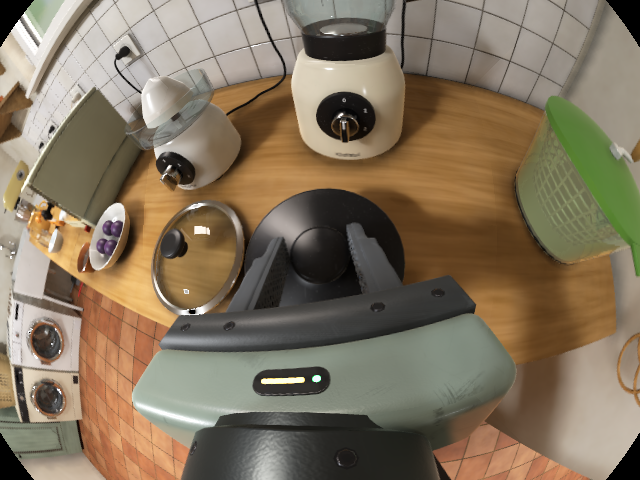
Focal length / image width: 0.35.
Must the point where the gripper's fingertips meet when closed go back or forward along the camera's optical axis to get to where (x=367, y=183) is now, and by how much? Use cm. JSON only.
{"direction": "forward", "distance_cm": 11.6}

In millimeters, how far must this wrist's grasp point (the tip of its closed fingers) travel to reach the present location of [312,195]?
58

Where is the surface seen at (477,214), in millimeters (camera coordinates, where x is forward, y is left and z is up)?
(261, -221, 36)

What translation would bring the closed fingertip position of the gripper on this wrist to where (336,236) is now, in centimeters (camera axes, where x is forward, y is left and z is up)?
(-0.1, -1.6, 0.6)

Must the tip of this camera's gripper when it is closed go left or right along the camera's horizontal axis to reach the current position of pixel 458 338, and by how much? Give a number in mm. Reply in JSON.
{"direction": "right", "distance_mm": 37}

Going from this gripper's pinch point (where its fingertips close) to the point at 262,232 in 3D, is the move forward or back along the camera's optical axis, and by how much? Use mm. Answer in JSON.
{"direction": "forward", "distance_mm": 26}

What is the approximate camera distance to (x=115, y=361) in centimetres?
107.1

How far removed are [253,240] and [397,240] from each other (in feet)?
0.439

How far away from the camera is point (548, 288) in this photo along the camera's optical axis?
7.94 inches

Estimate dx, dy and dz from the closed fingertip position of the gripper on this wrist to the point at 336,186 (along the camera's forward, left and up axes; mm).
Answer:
(121, -25, 77)

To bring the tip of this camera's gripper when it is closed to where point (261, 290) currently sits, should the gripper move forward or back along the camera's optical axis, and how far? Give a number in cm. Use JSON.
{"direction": "back", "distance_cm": 7.5}

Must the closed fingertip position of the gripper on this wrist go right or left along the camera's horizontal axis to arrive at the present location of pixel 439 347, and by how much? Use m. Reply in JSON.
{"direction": "right", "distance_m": 0.031}

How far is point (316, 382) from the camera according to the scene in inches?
1.73

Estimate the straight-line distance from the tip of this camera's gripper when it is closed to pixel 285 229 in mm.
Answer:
40

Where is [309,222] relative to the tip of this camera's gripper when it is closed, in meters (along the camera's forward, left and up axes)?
(0.021, 0.008, 0.019)

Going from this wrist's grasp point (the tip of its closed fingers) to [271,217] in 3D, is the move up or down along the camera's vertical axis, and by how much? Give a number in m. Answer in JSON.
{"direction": "up", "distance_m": 0.025}

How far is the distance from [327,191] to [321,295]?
101 millimetres

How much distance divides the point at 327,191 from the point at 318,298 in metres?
0.104

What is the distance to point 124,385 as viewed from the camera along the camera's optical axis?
992 millimetres

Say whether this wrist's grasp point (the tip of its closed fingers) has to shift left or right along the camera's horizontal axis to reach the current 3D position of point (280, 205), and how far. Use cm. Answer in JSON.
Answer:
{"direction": "left", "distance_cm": 3.7}
